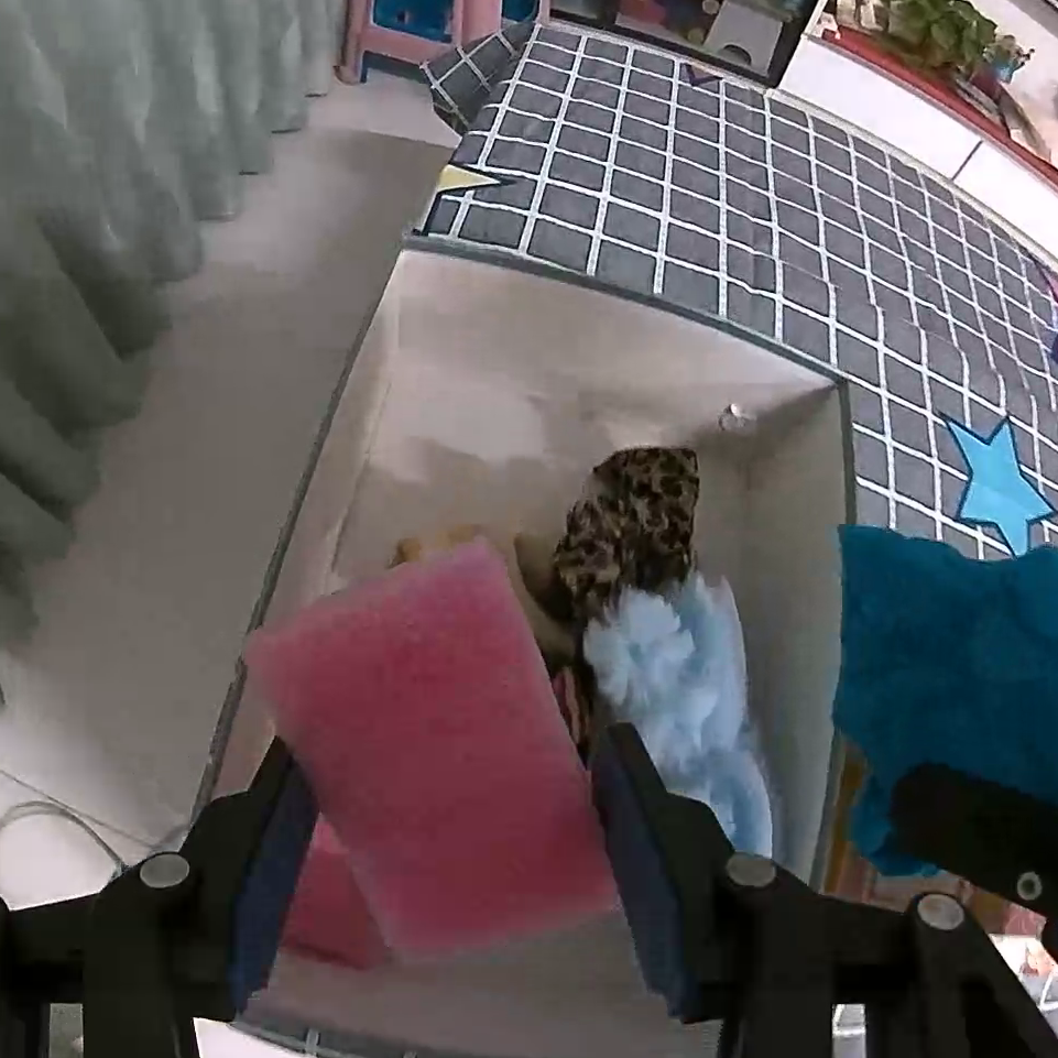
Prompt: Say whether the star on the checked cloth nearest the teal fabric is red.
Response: No

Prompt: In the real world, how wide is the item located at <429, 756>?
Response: approx. 42 mm

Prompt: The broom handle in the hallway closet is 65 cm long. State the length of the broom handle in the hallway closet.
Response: 65 cm

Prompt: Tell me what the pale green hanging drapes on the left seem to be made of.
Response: They seem to be made of fabric.

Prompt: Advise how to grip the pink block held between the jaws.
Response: Gently, without squashing it

